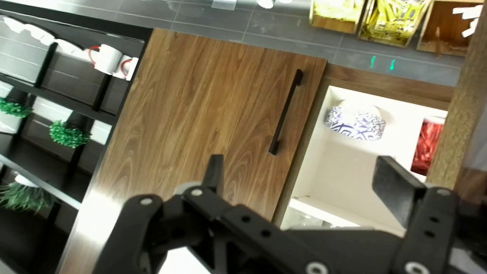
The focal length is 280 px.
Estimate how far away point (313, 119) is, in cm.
69.1
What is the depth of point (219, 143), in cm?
76.2
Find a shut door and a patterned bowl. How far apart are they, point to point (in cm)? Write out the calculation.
Shut door: at (213, 99), depth ≈ 79.5 cm
Patterned bowl: at (355, 121), depth ≈ 67.5 cm
Difference across the image ≈ 36.3 cm
Depth difference = 79.5 - 67.5 = 12.0 cm
Straight-line distance = sqrt(difference across the image^2 + depth difference^2) = sqrt(36.3^2 + 12.0^2) = 38.2 cm
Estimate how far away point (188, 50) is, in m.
0.85
